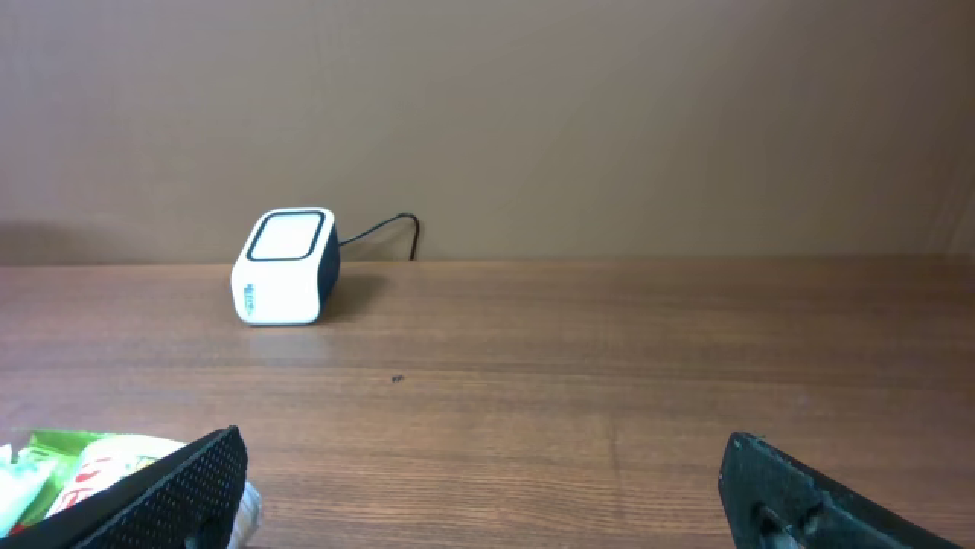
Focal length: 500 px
Q1. Forward gap along the tool axis between gripper tips and the green packet at (x=55, y=444)? (Unit: m)
A1. 0.174 metres

Q2. The green packet at (x=55, y=444) left of the gripper?
A2. Yep

